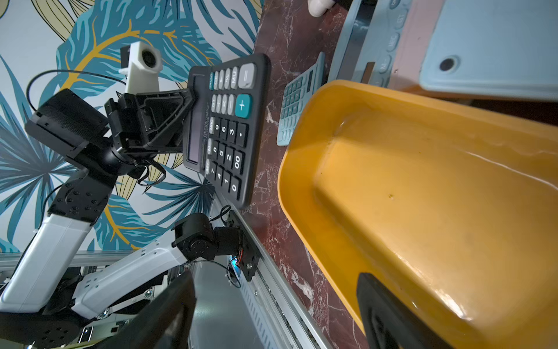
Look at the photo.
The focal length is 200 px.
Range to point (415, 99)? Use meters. It's 0.145 metres away.
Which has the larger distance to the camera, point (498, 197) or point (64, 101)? It would be point (64, 101).
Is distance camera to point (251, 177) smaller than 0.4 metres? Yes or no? yes
